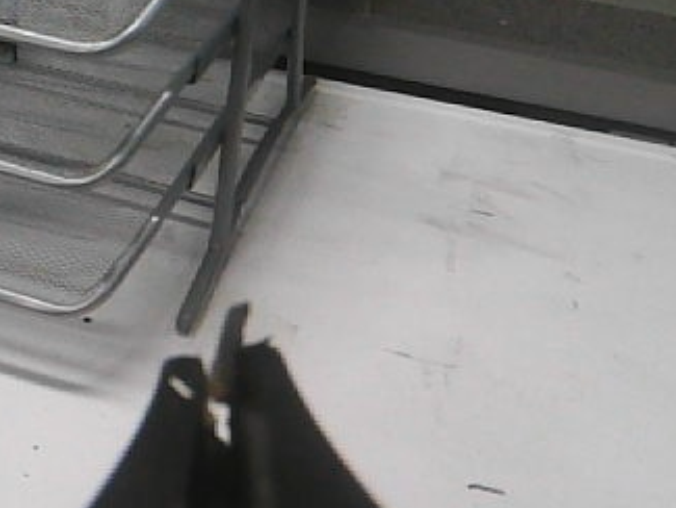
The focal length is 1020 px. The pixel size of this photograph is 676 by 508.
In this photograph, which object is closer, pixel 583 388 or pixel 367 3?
pixel 583 388

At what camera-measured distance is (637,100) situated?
72.3cm

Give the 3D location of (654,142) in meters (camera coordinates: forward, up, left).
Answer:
(0.739, 0.078, -0.216)

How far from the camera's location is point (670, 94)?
0.716 meters

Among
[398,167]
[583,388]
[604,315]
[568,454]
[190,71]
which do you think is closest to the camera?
[190,71]

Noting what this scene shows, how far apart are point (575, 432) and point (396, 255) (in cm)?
14.1

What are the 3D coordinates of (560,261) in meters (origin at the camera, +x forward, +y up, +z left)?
(0.606, -0.003, -0.124)

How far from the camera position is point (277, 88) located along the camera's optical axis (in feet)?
2.312

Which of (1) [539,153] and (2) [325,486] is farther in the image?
(1) [539,153]

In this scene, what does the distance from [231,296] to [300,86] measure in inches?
7.40

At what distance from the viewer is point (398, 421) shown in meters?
0.485

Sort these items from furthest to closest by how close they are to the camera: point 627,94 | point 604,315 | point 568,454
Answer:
point 627,94, point 604,315, point 568,454

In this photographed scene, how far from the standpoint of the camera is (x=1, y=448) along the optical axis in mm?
432

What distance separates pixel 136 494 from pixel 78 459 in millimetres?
369

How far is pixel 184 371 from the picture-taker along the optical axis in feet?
0.356

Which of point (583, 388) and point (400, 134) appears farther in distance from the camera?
point (400, 134)

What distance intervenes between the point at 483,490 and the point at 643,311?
6.77 inches

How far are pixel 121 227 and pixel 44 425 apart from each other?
0.482 ft

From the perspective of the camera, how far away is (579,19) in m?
0.686

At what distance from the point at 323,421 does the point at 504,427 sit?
0.273 ft

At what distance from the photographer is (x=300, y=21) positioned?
628mm

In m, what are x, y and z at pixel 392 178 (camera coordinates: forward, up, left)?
(0.652, 0.048, -0.034)

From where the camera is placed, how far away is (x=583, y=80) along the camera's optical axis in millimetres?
720
